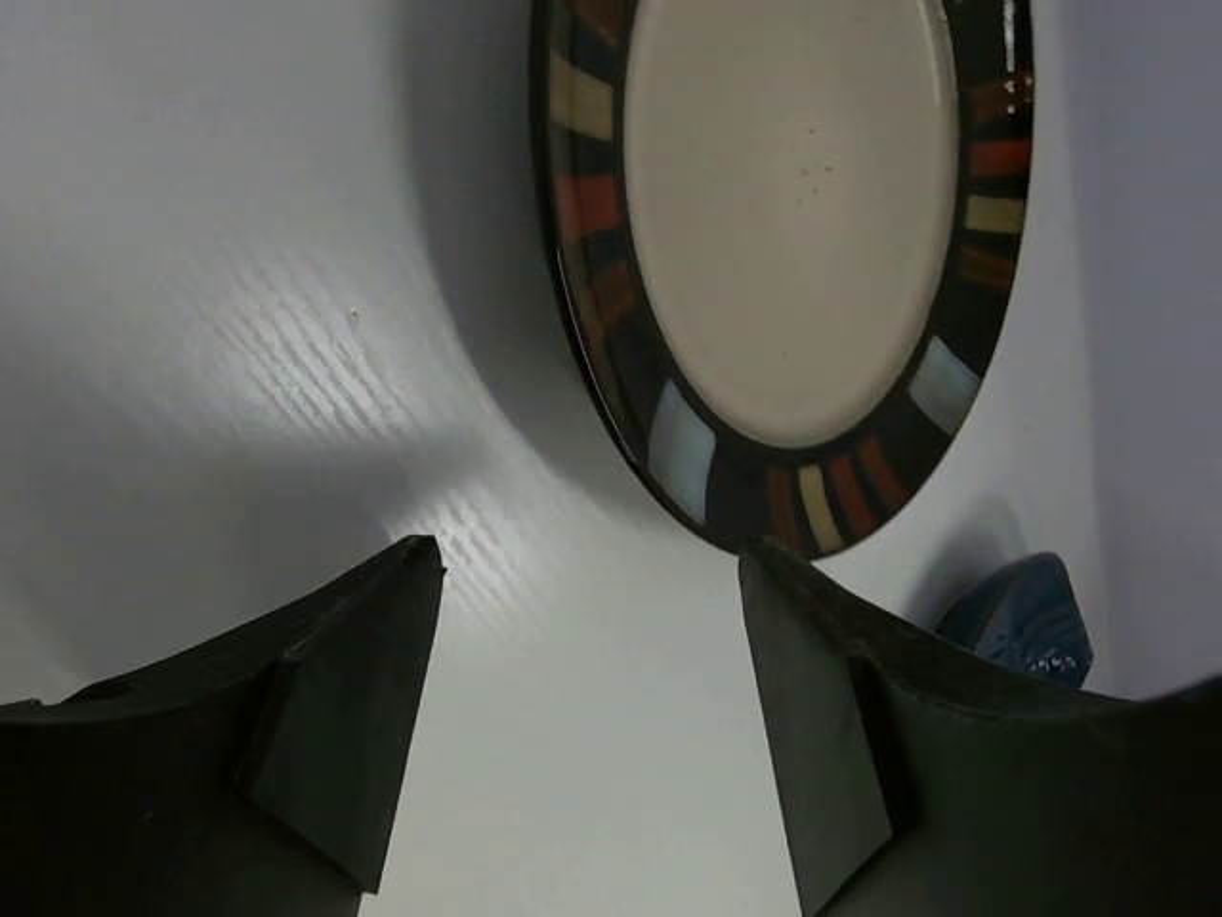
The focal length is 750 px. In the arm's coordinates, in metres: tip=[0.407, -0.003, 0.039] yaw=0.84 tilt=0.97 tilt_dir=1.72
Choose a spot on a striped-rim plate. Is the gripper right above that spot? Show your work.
Striped-rim plate: at (793, 213)
Where the gripper would land: (504, 523)
Gap right in the picture ≈ 0.093 m
Gap up in the picture ≈ 0.074 m
Picture right, in the arm's axes = (cos(yaw), sin(yaw)) = (cos(0.84), sin(0.84)) = (0.667, 0.745)
Picture up, in the arm's axes = (-sin(yaw), cos(yaw)) = (-0.745, 0.667)
Move = gap right × picture right + gap up × picture up = 0.093 × (0.667, 0.745) + 0.074 × (-0.745, 0.667) = (0.007, 0.119) m
Target = tip + move = (0.407, -0.003) + (0.007, 0.119) = (0.414, 0.116) m
Distance to move = √(0.007² + 0.119²) = 0.119 m
Lined up (within 0.02 m)? 0.119 ≥ 0.02, so no
